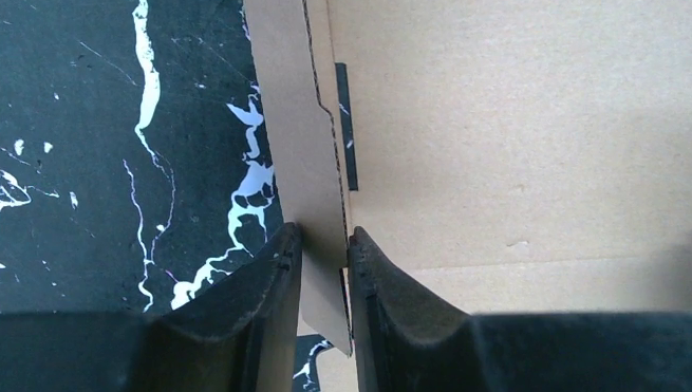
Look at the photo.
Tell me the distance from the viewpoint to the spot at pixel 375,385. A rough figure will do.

The spot at pixel 375,385 sits about 8 cm away.

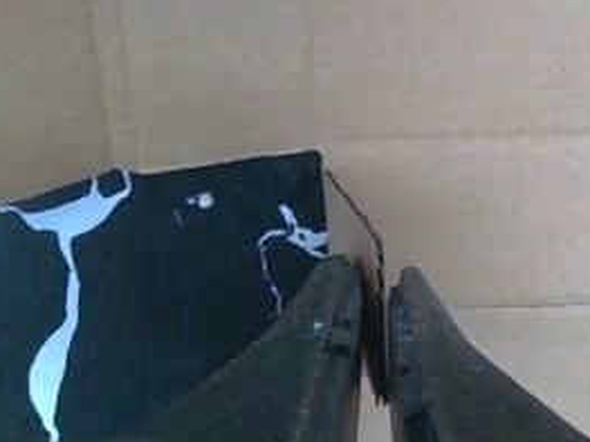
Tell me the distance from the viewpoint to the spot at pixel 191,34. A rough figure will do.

The spot at pixel 191,34 sits about 16 cm away.

